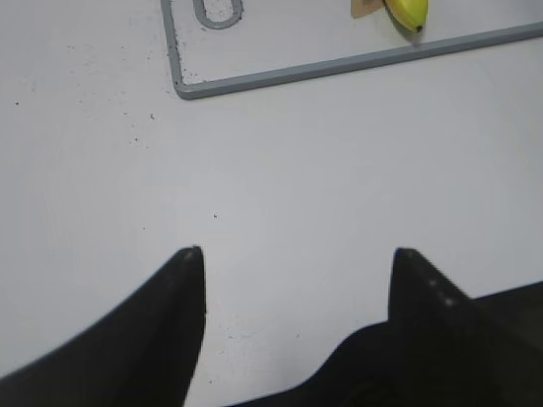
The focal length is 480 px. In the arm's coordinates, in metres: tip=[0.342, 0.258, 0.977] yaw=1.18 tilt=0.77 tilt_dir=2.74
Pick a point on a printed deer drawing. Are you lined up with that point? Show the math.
Printed deer drawing: at (367, 0)
Spot straight below the gripper: (290, 339)
Gap right in the image: about 0.064 m
Gap up in the image: about 0.274 m
Image right, in the arm's axes = (cos(yaw), sin(yaw)) = (cos(1.18), sin(1.18)) = (0.381, 0.925)
Image up, in the arm's axes = (-sin(yaw), cos(yaw)) = (-0.925, 0.381)
Move = gap right * image right + gap up * image up = 0.064 * (0.381, 0.925) + 0.274 * (-0.925, 0.381) = (-0.229, 0.164) m
Goal = tip + move = (0.342, 0.258) + (-0.229, 0.164) = (0.113, 0.422) m
Distance to move = sqrt((-0.229)^2 + 0.164^2) = 0.282 m
Lined up (within 0.02 m)? 0.282 >= 0.02, so no
